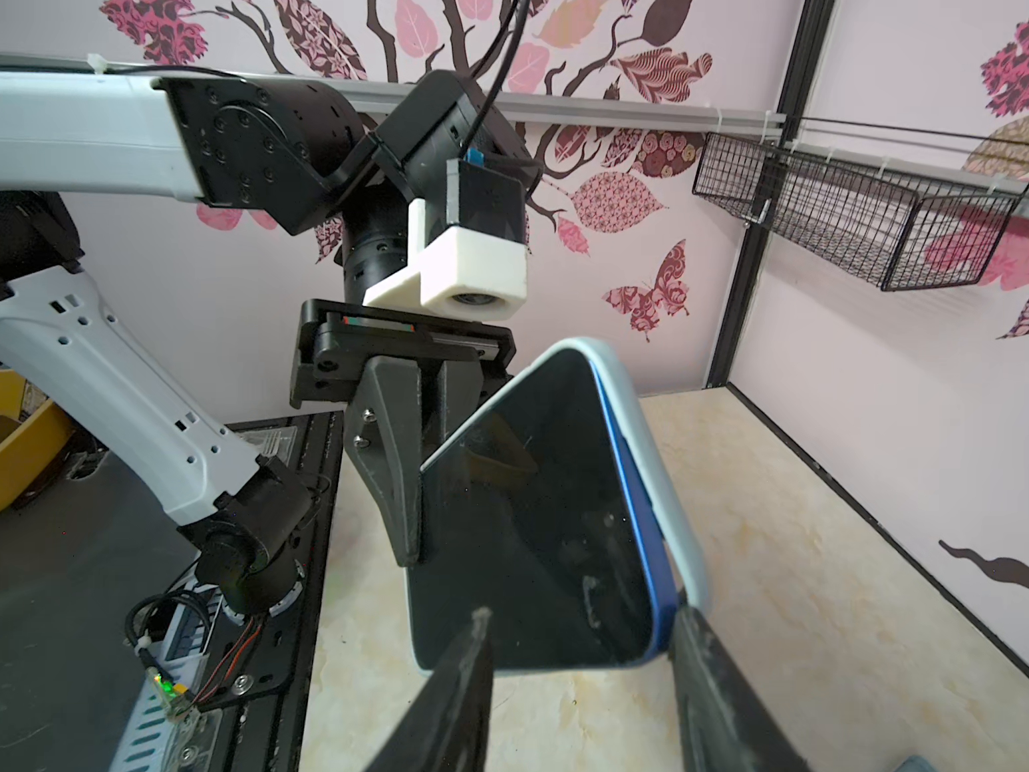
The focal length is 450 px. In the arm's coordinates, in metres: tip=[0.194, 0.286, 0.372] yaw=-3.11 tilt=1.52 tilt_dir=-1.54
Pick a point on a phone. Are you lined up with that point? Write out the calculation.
Phone: at (552, 511)
Where the gripper would land if lowered vertically: below the picture
Offset right in the picture ~ -0.007 m
Offset up in the picture ~ 0.032 m
Picture right, in the arm's axes = (cos(yaw), sin(yaw)) = (cos(-3.11), sin(-3.11)) = (-1.000, -0.032)
Picture up, in the arm's axes = (-sin(yaw), cos(yaw)) = (0.032, -1.000)
Move = offset right * picture right + offset up * picture up = -0.007 * (-1.000, -0.032) + 0.032 * (0.032, -1.000) = (0.008, -0.032) m
Target = tip + move = (0.194, 0.286) + (0.008, -0.032) = (0.202, 0.254) m
Length of the move = sqrt(0.008**2 + (-0.032)**2) = 0.033 m
Lined up (within 0.02 m)? 0.033 >= 0.02, so no
